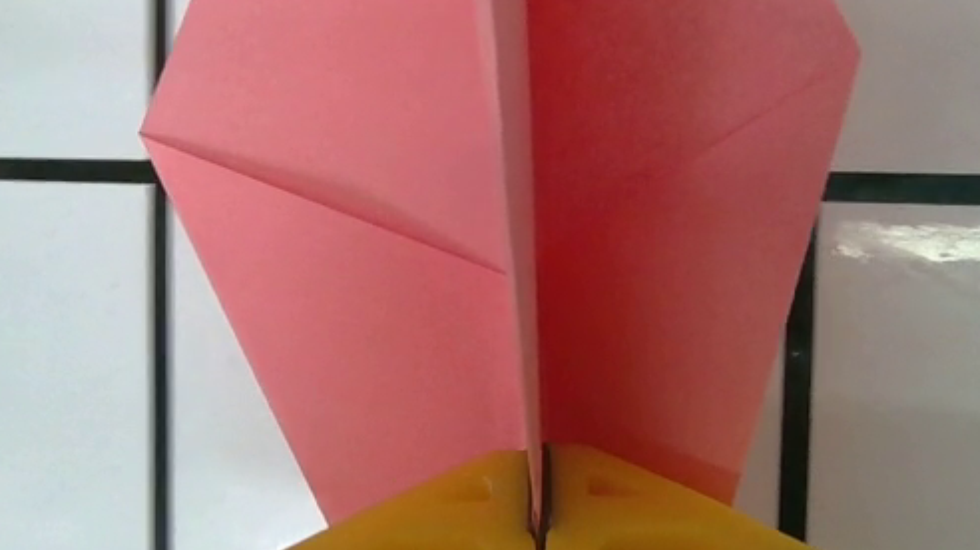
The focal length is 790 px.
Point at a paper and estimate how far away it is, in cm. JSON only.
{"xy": [490, 130], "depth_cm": 9.7}
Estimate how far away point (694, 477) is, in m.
0.10
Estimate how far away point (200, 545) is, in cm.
12.9
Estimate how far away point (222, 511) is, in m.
0.13
